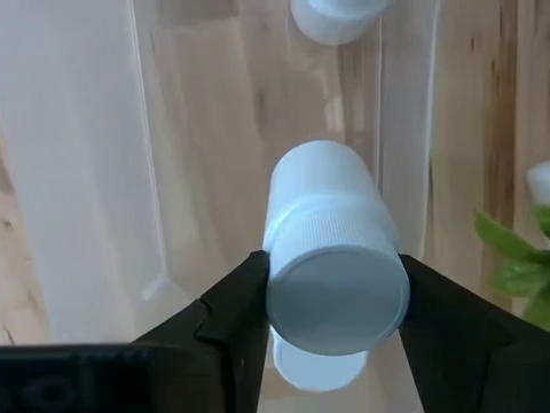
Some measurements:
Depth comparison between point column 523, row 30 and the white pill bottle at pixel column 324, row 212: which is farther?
point column 523, row 30
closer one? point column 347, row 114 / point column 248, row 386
point column 248, row 386
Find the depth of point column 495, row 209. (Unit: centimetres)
around 19.2 centimetres
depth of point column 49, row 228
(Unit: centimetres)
around 21.3 centimetres
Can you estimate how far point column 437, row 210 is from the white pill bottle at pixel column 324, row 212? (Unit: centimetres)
around 12.5 centimetres
